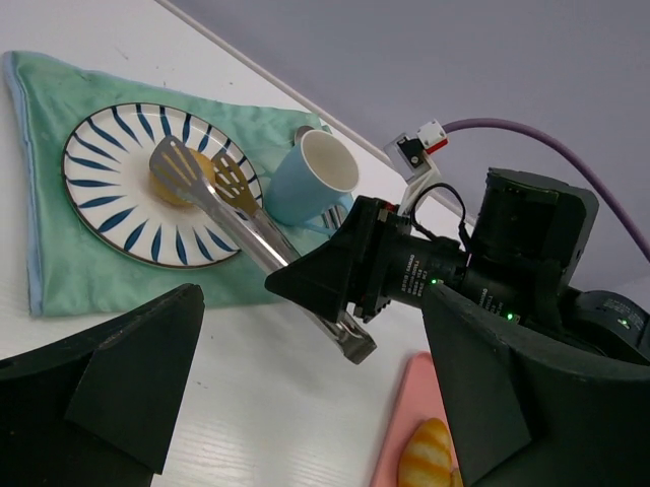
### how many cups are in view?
Just one

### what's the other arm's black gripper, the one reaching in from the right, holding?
It's holding a pair of metal tongs.

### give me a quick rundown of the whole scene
A black robot arm reaches in from the right over a white table, using tongs above a striped plate with a round yellowish item on it. The plate sits on a green cloth with a light blue cup beside it. A pink tray with bread-like food is at the lower right, and two dark gripper jaws show at the bottom of the view.

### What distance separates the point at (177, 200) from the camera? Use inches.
~15.7 in.

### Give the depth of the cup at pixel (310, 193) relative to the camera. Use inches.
~17.0 in.

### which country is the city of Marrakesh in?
Marrakesh is in Morocco.

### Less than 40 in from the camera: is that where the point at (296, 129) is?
Yep.

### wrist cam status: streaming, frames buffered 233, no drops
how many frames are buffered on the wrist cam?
233 frames

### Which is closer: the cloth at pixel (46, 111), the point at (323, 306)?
The point at (323, 306).

